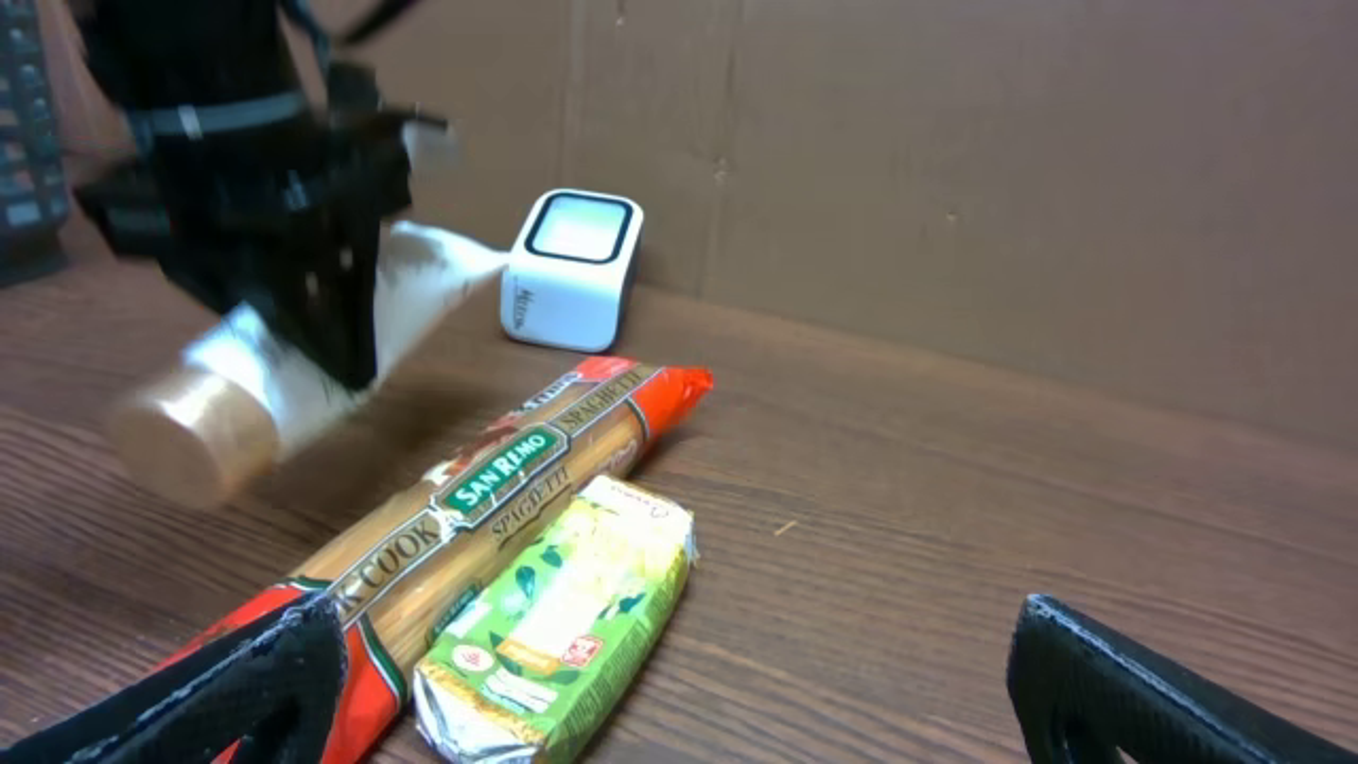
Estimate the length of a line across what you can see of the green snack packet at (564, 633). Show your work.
Real span ≈ 6.7 cm
Opposite edges: (495, 581), (629, 682)
Span in pixels = √((629 - 495)² + (682 - 581)²) = 168 px
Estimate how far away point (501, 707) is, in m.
0.227
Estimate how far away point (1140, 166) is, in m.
0.491
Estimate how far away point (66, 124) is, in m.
0.811
